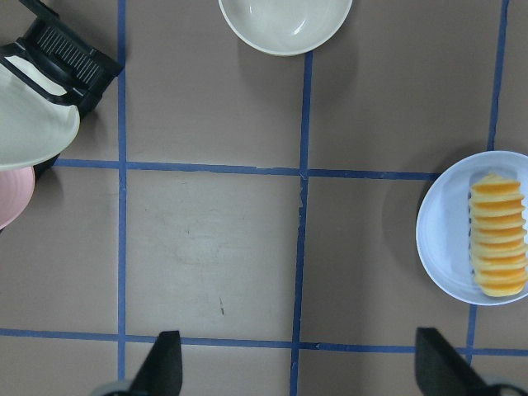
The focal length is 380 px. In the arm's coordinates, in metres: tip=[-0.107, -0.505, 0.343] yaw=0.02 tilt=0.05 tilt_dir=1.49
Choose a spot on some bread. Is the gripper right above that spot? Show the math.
Bread: pixel (497, 247)
Spot straight below the gripper: (276, 226)
Gap right in the image ≈ 0.271 m
Gap up in the image ≈ -0.025 m
Image right, in the arm's axes = (cos(yaw), sin(yaw)) = (cos(0.02), sin(0.02)) = (1.000, 0.020)
Image up, in the arm's axes = (-sin(yaw), cos(yaw)) = (-0.020, 1.000)
Move = gap right × image right + gap up × image up = 0.271 × (1.000, 0.020) + (-0.025) × (-0.020, 1.000) = (0.272, -0.020) m
Goal = tip + move = (-0.107, -0.505) + (0.272, -0.020) = (0.165, -0.525) m
Distance to move = √(0.272² + (-0.020)²) = 0.273 m
Lined up (within 0.02 m)? 0.273 ≥ 0.02, so no
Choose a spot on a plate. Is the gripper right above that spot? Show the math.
Plate: pixel (442, 223)
Spot straight below the gripper: (276, 226)
Gap right in the image ≈ 0.221 m
Gap up in the image ≈ 0.001 m
Image right, in the arm's axes = (cos(yaw), sin(yaw)) = (cos(0.02), sin(0.02)) = (1.000, 0.020)
Image up, in the arm's axes = (-sin(yaw), cos(yaw)) = (-0.020, 1.000)
Move = gap right × image right + gap up × image up = 0.221 × (1.000, 0.020) + 0.001 × (-0.020, 1.000) = (0.221, 0.005) m
Goal = tip + move = (-0.107, -0.505) + (0.221, 0.005) = (0.114, -0.500) m
Distance to move = √(0.221² + 0.005²) = 0.221 m
Lined up (within 0.02 m)? 0.221 ≥ 0.02, so no
